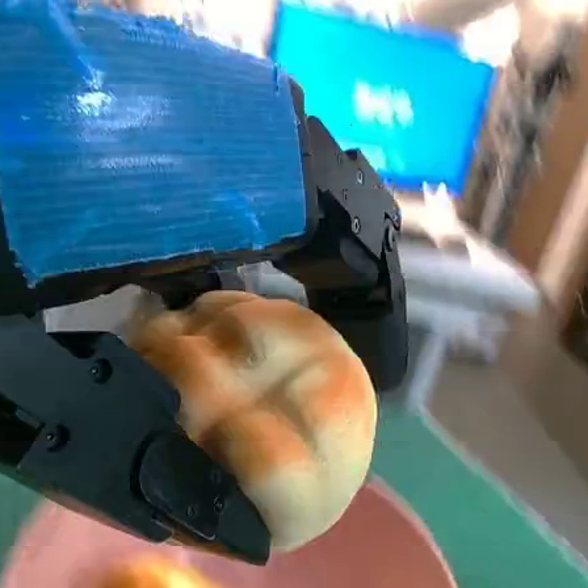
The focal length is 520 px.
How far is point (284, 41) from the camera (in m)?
1.142
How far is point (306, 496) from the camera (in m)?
0.112
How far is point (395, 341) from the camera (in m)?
0.152
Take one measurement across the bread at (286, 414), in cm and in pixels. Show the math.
Physical size ≈ 6.5 cm
Edges: (199, 296), (350, 500)
Apparent size = √((350 - 199)² + (500 - 296)²) = 254 px
